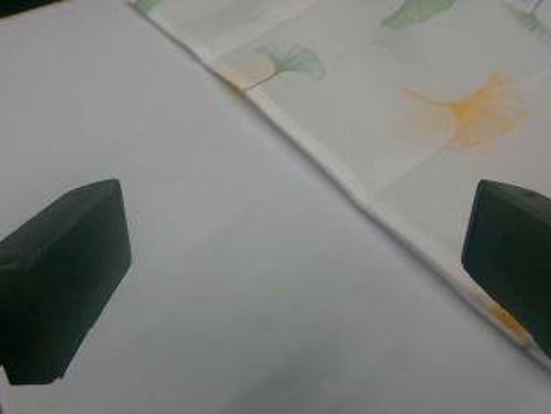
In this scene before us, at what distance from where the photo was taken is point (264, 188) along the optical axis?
208 millimetres

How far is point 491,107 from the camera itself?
246mm

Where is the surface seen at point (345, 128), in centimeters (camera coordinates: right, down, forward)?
(4.3, -4.8, 23.1)

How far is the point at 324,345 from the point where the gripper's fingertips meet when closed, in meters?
0.065

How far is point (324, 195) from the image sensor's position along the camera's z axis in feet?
0.659

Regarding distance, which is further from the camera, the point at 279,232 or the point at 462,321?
the point at 279,232

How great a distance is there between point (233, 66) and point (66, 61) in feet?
0.504

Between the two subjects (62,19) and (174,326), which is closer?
(174,326)

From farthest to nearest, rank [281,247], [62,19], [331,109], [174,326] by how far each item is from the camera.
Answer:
[62,19]
[331,109]
[281,247]
[174,326]

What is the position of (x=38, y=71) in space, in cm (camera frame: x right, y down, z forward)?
(-19.9, -11.4, 30.9)

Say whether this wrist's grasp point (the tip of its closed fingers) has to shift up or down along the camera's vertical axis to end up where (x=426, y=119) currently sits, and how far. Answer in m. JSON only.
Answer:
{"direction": "up", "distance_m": 0.056}

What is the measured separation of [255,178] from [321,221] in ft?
0.156

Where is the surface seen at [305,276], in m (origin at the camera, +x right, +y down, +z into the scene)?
(0.014, 0.032, 0.169)

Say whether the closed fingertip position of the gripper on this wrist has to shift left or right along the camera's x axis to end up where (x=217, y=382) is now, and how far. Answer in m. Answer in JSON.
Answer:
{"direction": "left", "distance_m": 0.030}

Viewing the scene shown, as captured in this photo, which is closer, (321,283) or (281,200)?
(321,283)

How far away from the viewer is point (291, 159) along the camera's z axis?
223mm

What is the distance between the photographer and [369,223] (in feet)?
0.614

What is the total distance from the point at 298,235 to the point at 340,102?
109 millimetres

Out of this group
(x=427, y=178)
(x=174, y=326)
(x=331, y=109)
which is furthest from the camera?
(x=331, y=109)

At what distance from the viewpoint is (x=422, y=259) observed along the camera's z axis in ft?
0.554

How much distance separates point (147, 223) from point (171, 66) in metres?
0.169

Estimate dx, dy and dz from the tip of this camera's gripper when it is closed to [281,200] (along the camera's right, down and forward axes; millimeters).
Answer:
(-5, -5, 89)

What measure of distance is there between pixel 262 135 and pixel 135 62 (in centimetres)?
15.4

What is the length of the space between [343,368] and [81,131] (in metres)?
0.219

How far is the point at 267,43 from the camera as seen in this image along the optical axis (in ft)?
1.008

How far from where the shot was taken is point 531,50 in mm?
296

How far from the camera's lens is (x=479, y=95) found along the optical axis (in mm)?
254
